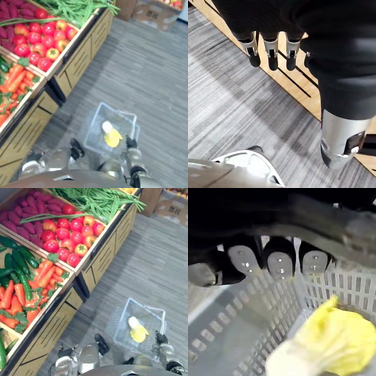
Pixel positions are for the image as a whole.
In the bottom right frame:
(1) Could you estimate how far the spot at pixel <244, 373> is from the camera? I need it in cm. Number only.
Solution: 26.2
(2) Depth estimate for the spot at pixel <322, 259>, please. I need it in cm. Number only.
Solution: 8.2
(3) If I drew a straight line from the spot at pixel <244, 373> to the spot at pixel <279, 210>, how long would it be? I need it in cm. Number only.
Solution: 26.6
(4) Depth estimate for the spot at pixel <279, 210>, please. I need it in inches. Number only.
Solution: 2.4
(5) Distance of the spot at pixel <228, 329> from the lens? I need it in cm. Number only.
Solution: 21.9
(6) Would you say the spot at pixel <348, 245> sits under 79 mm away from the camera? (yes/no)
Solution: yes
